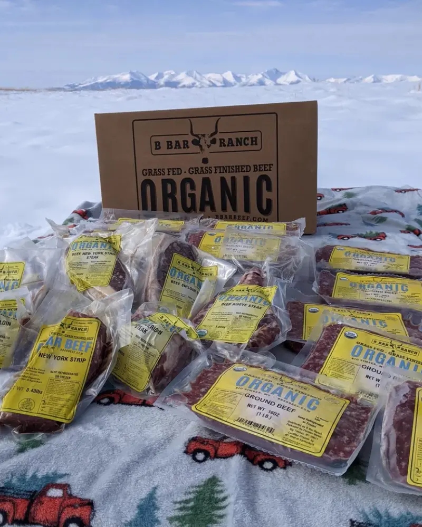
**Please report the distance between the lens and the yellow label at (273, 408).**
Approximately 671 mm

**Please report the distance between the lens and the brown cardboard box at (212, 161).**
Approximately 1252 mm

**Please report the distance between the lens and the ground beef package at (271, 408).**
Approximately 671 mm

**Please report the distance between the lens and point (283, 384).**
Approximately 700 mm

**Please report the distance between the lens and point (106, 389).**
Approximately 771 mm

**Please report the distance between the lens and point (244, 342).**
Approximately 786 mm

